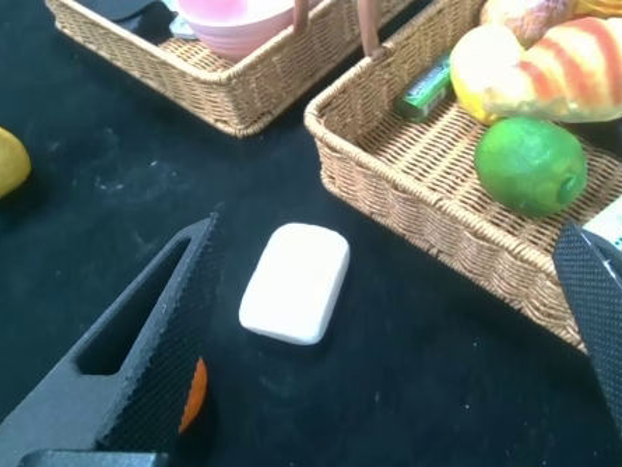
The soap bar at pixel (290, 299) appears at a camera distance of 31.1 cm.
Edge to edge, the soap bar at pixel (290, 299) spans 6.1 cm.
